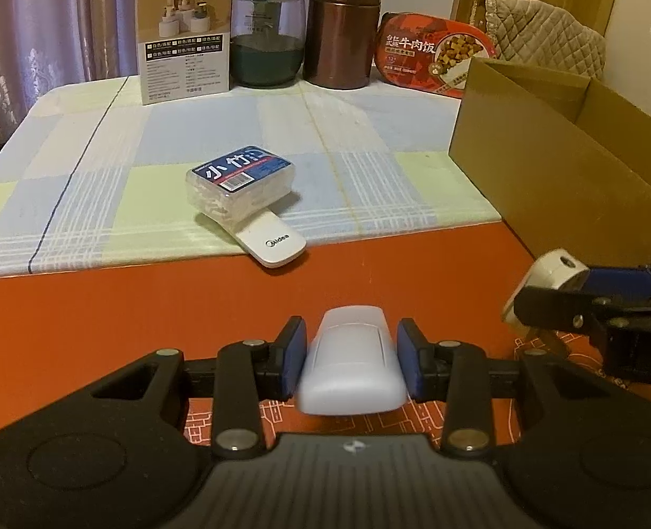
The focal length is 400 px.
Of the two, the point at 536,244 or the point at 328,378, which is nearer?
the point at 328,378

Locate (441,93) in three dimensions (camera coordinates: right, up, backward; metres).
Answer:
(0.190, 0.282, -0.595)

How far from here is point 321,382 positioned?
11.9 centimetres

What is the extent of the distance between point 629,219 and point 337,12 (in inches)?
18.70

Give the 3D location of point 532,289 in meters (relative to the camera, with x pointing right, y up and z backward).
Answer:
(0.093, -0.013, -0.163)

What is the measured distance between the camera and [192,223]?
0.326m

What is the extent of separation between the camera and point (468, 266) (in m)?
0.319

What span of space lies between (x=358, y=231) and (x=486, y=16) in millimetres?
556

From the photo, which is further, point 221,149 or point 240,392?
point 221,149

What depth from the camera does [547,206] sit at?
300mm

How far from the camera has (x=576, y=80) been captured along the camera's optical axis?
0.398 m

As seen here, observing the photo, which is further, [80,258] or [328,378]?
[80,258]

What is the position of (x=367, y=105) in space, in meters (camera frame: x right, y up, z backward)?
(0.058, 0.225, -0.528)

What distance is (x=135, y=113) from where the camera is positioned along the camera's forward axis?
46.3cm

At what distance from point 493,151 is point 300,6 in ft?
1.180

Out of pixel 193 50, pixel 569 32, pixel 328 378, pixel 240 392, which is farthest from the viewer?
pixel 569 32

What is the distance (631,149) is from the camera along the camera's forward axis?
371mm

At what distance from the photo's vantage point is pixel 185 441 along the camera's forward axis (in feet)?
0.199

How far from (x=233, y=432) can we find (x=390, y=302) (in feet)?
0.751

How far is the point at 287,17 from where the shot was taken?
1.587 feet

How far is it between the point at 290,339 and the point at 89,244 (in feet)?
0.835

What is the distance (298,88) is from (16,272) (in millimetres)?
457

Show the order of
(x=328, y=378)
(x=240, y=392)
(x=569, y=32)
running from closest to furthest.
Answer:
1. (x=240, y=392)
2. (x=328, y=378)
3. (x=569, y=32)
